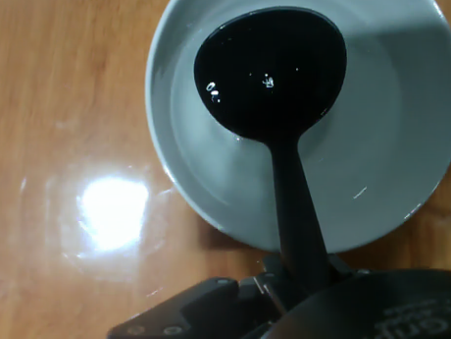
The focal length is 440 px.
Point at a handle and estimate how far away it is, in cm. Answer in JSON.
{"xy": [303, 250], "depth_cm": 15.6}
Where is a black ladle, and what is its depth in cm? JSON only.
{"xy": [271, 63], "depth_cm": 22.6}
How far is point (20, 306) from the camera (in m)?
0.304
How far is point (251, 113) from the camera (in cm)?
23.1
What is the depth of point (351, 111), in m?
0.314
